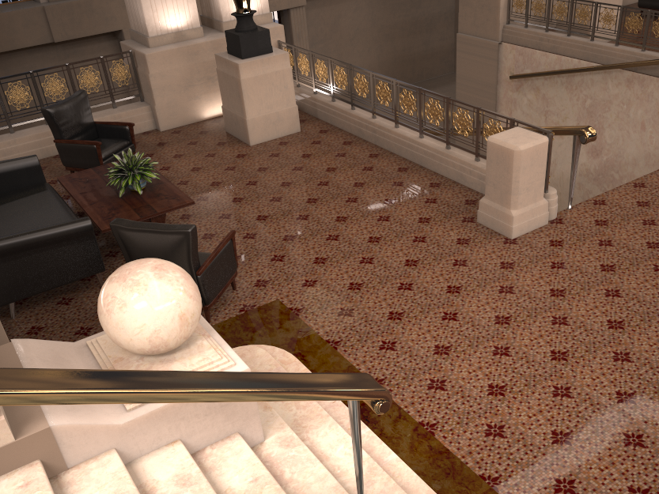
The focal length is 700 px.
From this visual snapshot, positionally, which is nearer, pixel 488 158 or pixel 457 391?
pixel 457 391

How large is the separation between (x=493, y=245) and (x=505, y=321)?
1130 mm

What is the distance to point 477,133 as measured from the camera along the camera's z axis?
6807 mm

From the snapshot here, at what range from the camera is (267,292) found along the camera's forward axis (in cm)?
562

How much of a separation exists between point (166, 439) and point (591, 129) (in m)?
4.46

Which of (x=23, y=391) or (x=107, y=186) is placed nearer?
(x=23, y=391)

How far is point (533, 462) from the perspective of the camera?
379cm

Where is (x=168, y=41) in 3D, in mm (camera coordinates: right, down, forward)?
(-2046, -2596, 9238)

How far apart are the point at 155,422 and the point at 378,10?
17.4 meters

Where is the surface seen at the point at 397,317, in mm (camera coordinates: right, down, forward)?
(507, 524, 5156)

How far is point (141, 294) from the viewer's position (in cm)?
329

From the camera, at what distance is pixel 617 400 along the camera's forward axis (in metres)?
4.17

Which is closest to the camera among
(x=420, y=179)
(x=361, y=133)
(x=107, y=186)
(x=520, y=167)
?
(x=520, y=167)

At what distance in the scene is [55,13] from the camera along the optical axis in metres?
14.4

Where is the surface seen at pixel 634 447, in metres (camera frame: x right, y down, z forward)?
(1.73, 1.14, 3.81)

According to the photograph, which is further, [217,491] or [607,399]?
[607,399]

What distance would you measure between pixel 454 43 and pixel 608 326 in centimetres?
1728

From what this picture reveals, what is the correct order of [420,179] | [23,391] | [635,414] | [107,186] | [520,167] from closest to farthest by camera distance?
1. [23,391]
2. [635,414]
3. [520,167]
4. [107,186]
5. [420,179]

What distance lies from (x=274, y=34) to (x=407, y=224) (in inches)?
175

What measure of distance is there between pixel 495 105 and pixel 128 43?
6178 millimetres

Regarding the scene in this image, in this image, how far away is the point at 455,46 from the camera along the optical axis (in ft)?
68.2

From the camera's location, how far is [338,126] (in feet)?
29.1

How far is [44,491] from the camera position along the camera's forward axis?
285 cm
